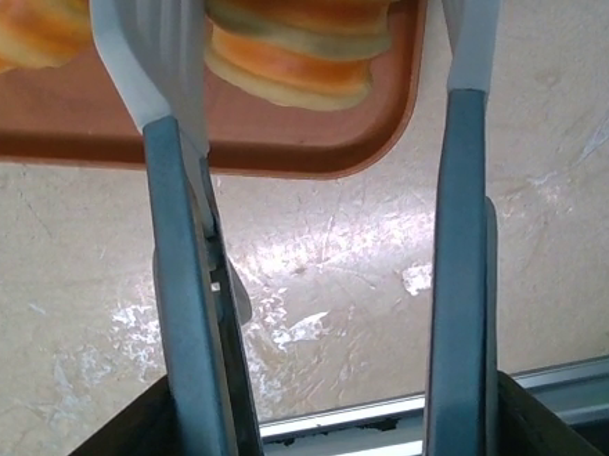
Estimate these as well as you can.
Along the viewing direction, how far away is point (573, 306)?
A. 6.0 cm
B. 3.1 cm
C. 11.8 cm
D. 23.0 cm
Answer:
D
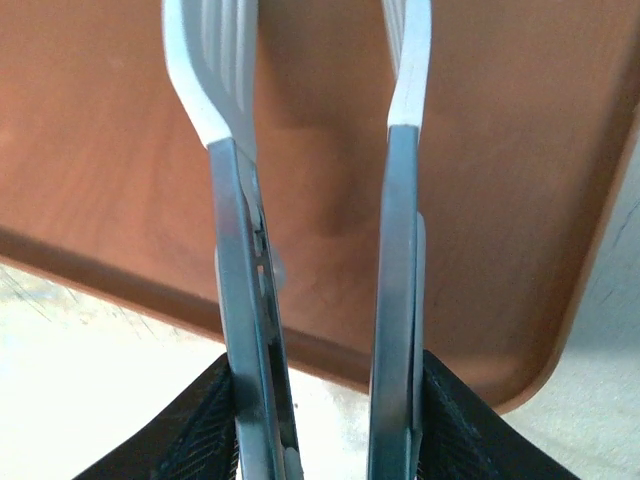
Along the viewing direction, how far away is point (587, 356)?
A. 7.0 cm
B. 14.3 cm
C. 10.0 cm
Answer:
B
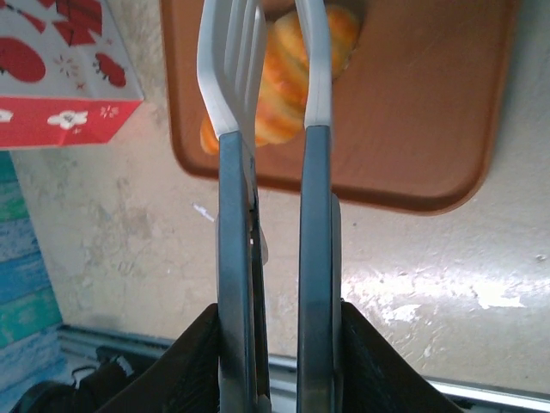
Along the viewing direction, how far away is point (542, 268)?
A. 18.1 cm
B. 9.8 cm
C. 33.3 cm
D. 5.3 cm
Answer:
A
